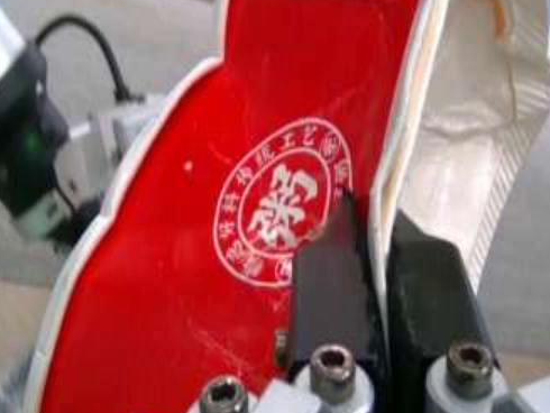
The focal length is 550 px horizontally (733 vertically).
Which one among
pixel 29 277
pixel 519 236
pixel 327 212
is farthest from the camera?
pixel 519 236

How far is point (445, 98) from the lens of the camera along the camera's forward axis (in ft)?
0.479

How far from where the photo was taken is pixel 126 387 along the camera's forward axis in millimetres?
128

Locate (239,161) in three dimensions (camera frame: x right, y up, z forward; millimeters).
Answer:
(-9, 9, 142)

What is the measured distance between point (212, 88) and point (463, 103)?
2.70 inches

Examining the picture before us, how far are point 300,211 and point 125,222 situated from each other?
0.045m

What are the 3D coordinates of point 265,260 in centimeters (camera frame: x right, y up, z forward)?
(-0.2, -1.0, 12.9)

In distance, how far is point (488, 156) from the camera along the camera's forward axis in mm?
149

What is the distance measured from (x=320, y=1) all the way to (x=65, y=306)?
0.086 metres

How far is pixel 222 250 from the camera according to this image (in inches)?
5.25

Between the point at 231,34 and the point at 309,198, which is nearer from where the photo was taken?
the point at 309,198

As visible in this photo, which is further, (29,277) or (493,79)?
(29,277)

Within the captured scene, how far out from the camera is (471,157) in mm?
149

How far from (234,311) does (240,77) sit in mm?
51

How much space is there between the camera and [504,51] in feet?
0.459

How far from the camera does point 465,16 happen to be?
0.138 meters

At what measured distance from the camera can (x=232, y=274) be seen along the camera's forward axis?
130mm

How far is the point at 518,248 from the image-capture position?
1423mm

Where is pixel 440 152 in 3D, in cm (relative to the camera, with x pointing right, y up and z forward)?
(4.6, 1.1, 14.8)

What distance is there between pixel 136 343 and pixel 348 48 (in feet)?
0.244

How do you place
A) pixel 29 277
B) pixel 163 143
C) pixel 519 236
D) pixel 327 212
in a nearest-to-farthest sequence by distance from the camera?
1. pixel 327 212
2. pixel 163 143
3. pixel 29 277
4. pixel 519 236

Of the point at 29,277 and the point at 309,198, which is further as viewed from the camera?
the point at 29,277

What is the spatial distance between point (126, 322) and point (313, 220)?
0.048m
